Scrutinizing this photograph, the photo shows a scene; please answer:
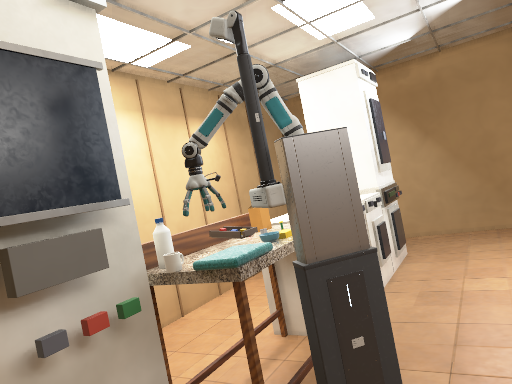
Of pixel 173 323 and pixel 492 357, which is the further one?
pixel 173 323

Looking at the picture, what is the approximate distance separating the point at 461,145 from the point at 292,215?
16.670 feet

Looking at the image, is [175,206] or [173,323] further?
[175,206]

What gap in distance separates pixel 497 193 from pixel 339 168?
503.7 cm

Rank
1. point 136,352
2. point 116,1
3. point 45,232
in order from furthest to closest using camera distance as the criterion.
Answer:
point 116,1, point 136,352, point 45,232

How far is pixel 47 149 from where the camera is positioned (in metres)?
1.377

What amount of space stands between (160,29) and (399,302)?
3.111 m

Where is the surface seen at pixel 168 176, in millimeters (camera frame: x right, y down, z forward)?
(-989, -175, 4323)

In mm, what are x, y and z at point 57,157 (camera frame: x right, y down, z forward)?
(-729, -127, 1404)

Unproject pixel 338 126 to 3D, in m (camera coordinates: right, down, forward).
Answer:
(0.951, -0.755, 4.409)

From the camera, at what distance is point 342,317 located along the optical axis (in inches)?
53.44

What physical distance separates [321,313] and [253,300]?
3031 mm

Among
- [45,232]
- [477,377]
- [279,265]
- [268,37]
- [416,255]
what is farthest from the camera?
[416,255]

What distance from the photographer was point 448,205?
18.714 feet

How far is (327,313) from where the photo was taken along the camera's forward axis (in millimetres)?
1347

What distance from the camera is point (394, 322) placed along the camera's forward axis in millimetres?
2948

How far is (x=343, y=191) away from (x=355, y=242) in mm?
192

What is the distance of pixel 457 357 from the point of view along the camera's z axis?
2.277m

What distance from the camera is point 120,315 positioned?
1.548 meters

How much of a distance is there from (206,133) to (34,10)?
86.0cm

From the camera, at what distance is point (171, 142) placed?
4455 mm

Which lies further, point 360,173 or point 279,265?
point 360,173

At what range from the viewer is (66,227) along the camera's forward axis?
152.7cm
